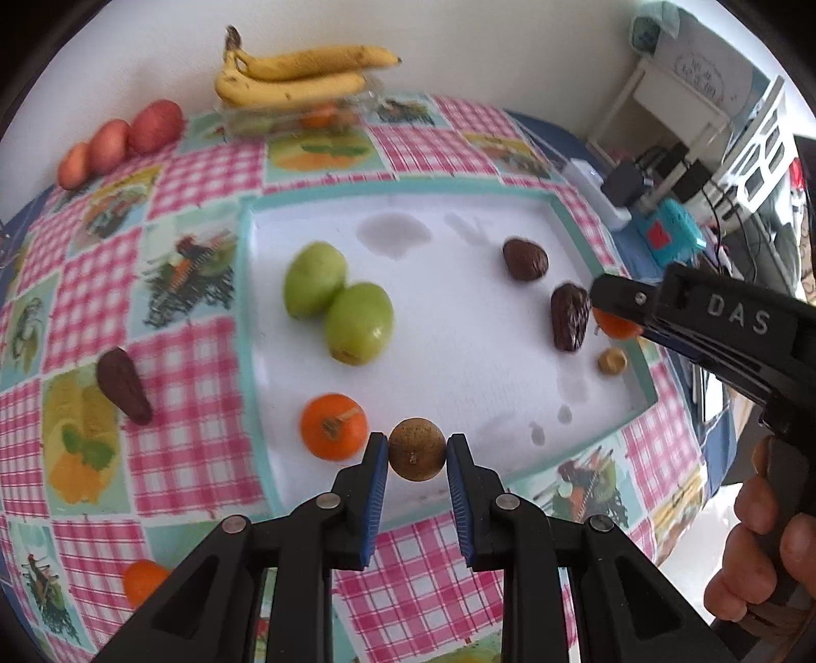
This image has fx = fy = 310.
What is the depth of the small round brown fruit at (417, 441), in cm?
12.4
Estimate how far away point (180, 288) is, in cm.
18.0
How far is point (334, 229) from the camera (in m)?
0.22
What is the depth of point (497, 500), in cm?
7.8
